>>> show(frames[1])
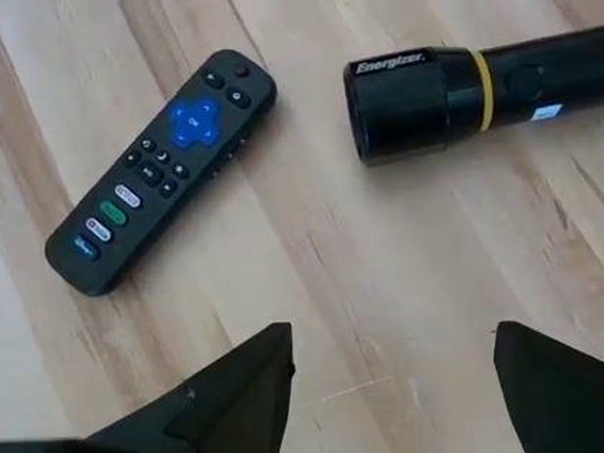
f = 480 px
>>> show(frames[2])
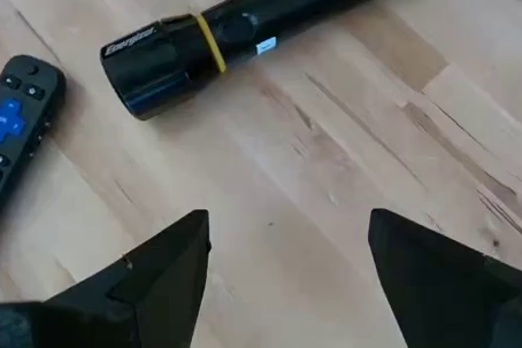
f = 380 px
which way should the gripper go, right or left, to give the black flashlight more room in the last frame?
Right
